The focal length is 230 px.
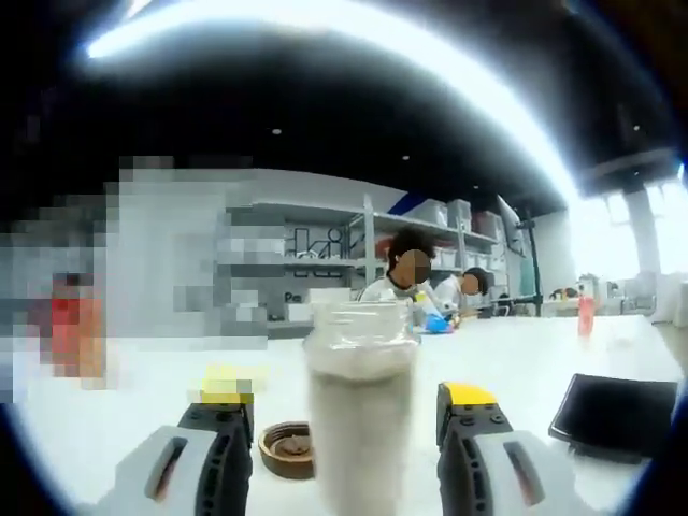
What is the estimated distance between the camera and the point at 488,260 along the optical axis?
325.5 cm

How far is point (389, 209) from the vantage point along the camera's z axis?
10.644 feet

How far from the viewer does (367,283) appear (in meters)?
2.221

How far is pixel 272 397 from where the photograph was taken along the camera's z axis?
33.5 centimetres

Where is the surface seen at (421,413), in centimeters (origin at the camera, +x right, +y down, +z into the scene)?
(10.7, 18.9, 26.6)

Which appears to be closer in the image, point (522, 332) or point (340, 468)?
point (340, 468)

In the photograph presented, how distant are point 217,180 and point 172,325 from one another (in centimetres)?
182.7

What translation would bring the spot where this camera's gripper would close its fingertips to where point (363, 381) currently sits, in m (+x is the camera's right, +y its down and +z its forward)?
(-0.002, -0.004, -0.021)

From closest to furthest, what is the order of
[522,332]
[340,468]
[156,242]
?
[340,468]
[522,332]
[156,242]

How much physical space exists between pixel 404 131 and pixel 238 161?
6.736 feet

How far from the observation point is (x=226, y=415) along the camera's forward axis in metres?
0.066

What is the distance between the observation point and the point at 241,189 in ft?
7.998

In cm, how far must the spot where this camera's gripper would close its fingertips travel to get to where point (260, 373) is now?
41.3

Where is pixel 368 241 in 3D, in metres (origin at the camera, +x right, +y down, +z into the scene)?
(0.224, -0.378, 2.251)

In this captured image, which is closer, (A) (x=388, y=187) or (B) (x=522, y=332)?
(B) (x=522, y=332)

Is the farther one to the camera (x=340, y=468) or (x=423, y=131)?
(x=423, y=131)

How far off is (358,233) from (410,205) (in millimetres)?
1129

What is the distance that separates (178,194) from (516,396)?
319.8 centimetres

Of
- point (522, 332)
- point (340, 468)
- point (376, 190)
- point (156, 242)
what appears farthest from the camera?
point (376, 190)

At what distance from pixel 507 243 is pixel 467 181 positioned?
8.000ft

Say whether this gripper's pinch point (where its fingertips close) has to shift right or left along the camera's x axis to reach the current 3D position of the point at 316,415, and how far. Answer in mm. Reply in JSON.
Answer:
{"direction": "left", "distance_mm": 29}

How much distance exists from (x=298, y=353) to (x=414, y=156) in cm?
280.8

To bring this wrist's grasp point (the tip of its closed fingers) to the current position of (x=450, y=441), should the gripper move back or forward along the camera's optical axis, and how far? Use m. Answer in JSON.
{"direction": "back", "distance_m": 0.068}

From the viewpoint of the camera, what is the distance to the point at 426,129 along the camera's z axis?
6.651ft

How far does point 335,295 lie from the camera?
2237mm

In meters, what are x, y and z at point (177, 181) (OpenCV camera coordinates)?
(-2.111, -1.234, 2.080)

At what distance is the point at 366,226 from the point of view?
7.457 feet
